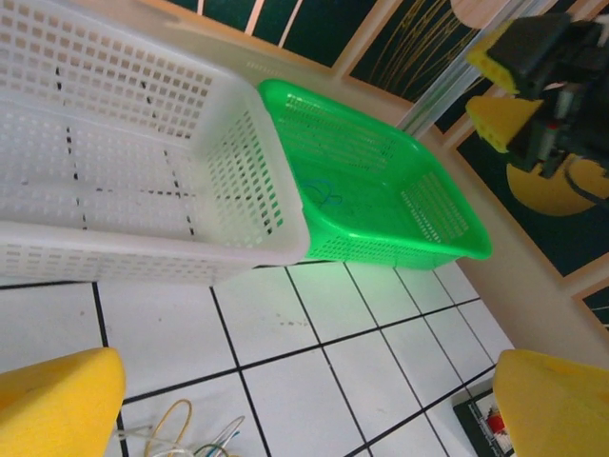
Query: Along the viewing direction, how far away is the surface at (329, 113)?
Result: I'd estimate 56.5 centimeters.
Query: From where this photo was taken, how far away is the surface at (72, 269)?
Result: Looks like 26.2 centimeters.
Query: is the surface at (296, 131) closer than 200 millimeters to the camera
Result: no
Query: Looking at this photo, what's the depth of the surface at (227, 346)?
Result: That's 33.3 centimeters.
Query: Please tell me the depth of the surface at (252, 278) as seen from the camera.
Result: I'd say 39.6 centimeters.
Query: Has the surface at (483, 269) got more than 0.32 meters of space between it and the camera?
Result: yes
